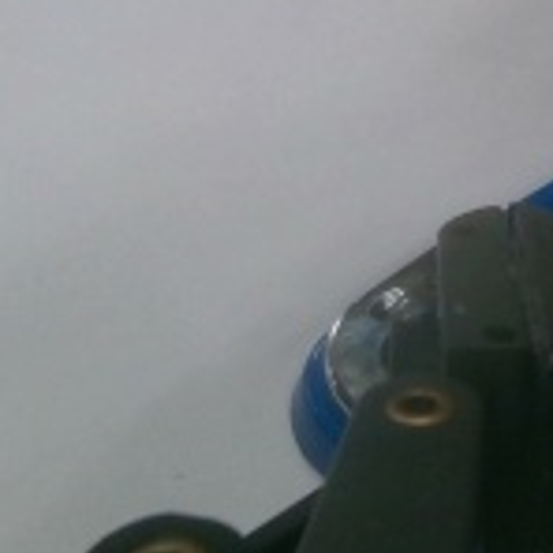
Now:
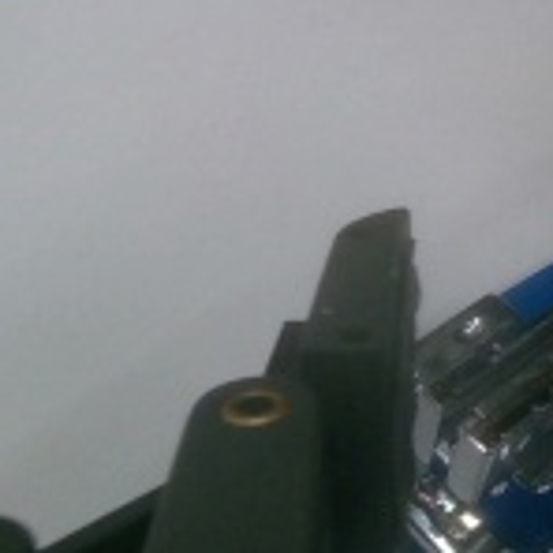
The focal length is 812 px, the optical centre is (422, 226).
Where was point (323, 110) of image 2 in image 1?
[296, 30]
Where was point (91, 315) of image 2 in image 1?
[44, 255]
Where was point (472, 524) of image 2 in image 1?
hidden
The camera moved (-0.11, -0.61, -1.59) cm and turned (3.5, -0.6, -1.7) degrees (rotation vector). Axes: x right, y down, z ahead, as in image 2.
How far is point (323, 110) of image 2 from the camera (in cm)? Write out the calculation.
Match in image 1: (296, 30)
Lens distortion: small
With the camera's turn undone = (296, 30) rotated by (-3.5, 0.6, 1.7) degrees = (311, 79)
Parallax in y = 79 - 110 = -31 px
Pixels from centre = 79 - 226 = -147 px
Depth = (focal length * move down - pixels from centre * move ahead) / parallax = (812 * (-0.61) - (-147) * (-1.59)) / (-31) = (-495.32 - 233.73) / (-31) = -729.05 / (-31) = 23.5 cm
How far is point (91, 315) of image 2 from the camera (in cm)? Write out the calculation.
Match in image 1: (44, 255)
Lens distortion: small
With the camera's turn undone = (44, 255) rotated by (-3.5, 0.6, 1.7) degrees = (52, 293)
Parallax in x = 52 - 91 = -39 px
Pixels from centre = 52 - 422 = -370 px
Depth = (focal length * move right - pixels from centre * move ahead) / parallax = (812 * (-0.11) - (-370) * (-1.59)) / (-39) = (-89.32 - 588.3) / (-39) = -677.62 / (-39) = 17.4 cm
